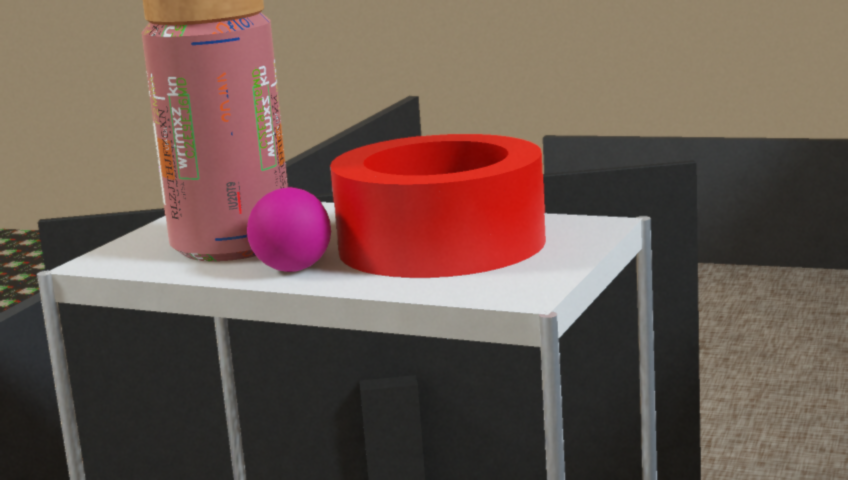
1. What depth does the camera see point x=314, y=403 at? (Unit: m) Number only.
1.32
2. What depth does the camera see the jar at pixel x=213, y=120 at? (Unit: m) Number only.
0.70
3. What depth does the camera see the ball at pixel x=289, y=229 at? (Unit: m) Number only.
0.67
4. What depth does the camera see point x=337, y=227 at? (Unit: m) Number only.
0.71
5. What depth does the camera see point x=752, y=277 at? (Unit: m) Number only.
2.39
